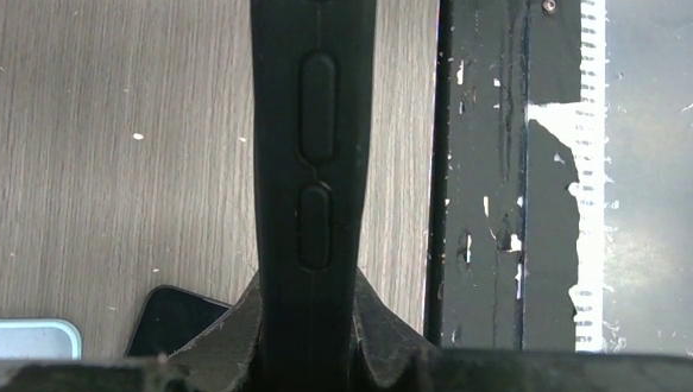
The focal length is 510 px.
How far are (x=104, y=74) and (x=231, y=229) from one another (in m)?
0.120

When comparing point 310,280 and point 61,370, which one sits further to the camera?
point 310,280

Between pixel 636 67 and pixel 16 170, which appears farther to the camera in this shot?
pixel 636 67

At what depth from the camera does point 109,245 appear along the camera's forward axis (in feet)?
0.960

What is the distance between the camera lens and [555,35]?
389mm

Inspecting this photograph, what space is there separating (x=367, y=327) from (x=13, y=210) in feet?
0.882

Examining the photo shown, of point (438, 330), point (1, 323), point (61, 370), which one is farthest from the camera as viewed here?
point (438, 330)

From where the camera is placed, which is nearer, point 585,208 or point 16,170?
point 16,170

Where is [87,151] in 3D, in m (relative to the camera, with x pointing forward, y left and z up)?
(0.294, 0.152, 0.026)

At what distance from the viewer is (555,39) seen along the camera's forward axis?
389 mm

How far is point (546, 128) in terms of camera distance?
14.92 inches

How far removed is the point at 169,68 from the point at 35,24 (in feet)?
0.260

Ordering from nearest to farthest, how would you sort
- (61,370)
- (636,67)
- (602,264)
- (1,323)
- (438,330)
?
(61,370) → (1,323) → (438,330) → (602,264) → (636,67)

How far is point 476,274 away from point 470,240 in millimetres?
24

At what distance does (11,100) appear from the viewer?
285 millimetres

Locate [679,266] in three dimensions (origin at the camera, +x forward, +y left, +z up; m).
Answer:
(0.399, -0.253, -0.054)

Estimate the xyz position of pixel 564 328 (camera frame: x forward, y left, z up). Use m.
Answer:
(0.367, -0.153, -0.094)

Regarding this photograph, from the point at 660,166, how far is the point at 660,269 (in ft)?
0.256

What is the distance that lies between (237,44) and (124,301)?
17.2cm

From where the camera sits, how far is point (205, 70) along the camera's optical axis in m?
0.318

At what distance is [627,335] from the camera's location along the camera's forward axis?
15.00 inches

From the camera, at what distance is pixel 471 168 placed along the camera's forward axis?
362 mm

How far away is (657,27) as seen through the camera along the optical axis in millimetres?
416
